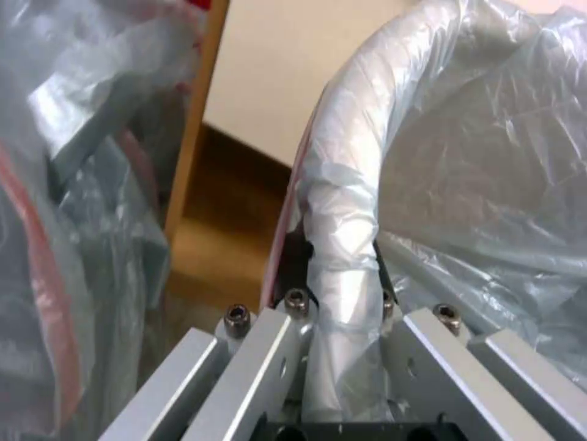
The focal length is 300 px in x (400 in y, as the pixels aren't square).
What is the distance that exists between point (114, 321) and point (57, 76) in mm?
195

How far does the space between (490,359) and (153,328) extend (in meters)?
0.393

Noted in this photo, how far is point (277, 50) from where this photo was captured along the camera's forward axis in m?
0.226

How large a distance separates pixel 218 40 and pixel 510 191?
0.687 ft

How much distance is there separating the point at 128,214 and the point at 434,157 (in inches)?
12.40

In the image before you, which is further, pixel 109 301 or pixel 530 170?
pixel 109 301

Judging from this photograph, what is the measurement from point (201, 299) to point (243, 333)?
38.2 centimetres

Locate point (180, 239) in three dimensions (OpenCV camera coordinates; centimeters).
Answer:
(-16.2, 1.8, 43.4)

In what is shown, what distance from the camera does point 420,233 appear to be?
0.626 feet

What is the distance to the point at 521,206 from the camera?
16.7 cm

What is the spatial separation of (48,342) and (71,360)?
0.073 feet

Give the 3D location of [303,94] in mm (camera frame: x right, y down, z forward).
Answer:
(9, -79, 245)

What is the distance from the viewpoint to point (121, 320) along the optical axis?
31.2 cm

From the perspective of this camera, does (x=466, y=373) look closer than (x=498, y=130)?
Yes

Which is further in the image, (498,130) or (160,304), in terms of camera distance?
(160,304)

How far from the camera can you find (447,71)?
13.4cm

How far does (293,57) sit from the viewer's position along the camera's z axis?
228 millimetres

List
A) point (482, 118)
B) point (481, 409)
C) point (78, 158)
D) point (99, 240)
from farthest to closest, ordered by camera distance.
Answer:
1. point (78, 158)
2. point (99, 240)
3. point (482, 118)
4. point (481, 409)

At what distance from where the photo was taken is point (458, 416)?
6.8 centimetres

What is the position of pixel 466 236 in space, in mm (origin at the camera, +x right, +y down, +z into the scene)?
(106, 6, 182)

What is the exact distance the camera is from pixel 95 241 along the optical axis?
11.23 inches

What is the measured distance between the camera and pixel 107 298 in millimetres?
293

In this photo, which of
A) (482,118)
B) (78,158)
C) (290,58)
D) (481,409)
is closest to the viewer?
(481,409)
